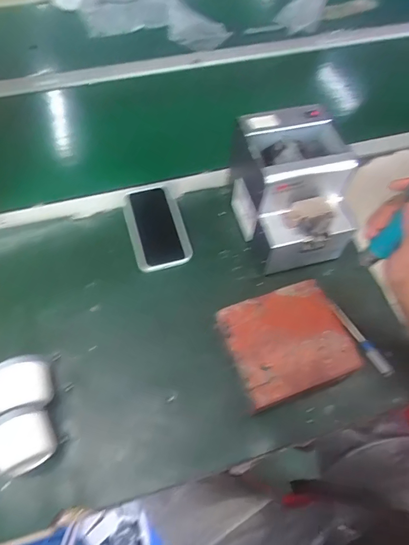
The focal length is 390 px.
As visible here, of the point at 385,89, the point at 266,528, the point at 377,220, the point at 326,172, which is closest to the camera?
the point at 377,220

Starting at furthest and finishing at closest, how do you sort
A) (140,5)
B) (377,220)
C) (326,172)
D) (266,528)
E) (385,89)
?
(385,89) > (140,5) > (266,528) > (326,172) > (377,220)

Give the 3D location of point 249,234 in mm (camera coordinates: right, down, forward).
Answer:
(68, -58, 593)

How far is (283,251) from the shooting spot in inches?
20.60

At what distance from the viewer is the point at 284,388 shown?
18.03 inches

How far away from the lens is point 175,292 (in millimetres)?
564

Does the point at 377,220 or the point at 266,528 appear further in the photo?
the point at 266,528

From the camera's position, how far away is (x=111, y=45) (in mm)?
901

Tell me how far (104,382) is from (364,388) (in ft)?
1.104

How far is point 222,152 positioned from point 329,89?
1.127ft

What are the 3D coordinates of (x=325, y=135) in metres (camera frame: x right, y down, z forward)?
(0.177, -0.201, 0.569)

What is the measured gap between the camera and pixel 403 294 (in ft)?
1.497

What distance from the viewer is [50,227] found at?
0.568 m

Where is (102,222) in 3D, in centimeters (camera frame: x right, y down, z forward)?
(-15.6, -7.7, 59.4)

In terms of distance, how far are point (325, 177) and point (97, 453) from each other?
0.440 meters

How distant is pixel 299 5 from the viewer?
93.4cm

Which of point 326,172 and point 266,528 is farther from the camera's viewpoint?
point 266,528

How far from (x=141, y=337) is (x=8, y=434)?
189 mm

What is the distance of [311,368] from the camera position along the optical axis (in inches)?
18.54

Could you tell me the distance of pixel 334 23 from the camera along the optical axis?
981 millimetres

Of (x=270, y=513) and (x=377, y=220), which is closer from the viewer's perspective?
(x=377, y=220)

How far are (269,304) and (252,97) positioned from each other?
697 millimetres

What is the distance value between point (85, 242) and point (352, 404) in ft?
1.388
